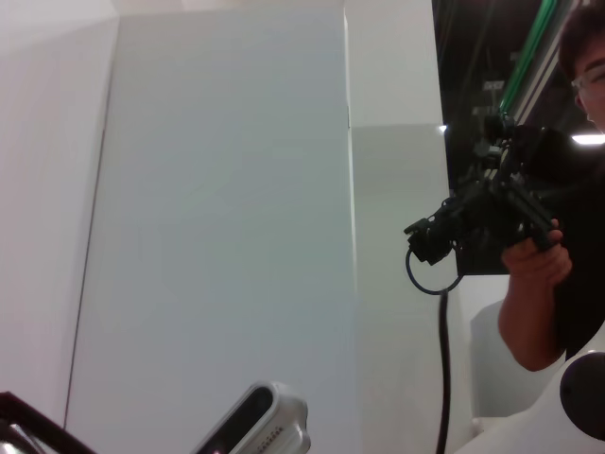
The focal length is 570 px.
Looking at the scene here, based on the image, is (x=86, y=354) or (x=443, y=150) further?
(x=443, y=150)

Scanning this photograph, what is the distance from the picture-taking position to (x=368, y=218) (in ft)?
6.803

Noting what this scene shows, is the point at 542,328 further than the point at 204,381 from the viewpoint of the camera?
Yes

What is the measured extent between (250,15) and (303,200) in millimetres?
366

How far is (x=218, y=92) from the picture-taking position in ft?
3.089

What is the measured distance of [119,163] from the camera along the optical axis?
90.0 centimetres

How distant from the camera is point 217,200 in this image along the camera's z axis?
866 mm

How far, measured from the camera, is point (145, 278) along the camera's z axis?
82.8 cm

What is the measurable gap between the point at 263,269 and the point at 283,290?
0.043m

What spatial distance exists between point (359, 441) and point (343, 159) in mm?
405

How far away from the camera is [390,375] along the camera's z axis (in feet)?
6.029

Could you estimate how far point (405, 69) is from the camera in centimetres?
227.5

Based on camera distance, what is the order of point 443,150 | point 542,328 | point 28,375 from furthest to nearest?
point 443,150 > point 542,328 > point 28,375

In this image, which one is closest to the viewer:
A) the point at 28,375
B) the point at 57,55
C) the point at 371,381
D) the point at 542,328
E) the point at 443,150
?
the point at 28,375

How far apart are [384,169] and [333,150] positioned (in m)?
1.280

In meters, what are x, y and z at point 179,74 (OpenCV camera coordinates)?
(-0.194, -0.259, 0.959)

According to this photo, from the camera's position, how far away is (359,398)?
759 millimetres

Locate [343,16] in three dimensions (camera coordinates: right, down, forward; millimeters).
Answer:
(81, -366, 993)

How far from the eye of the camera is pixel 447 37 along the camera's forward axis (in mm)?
5320

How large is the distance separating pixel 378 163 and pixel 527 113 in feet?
10.869

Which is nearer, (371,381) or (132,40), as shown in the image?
(132,40)

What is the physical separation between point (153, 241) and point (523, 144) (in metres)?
0.785

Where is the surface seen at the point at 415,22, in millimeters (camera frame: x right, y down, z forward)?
(484, -848, 2363)
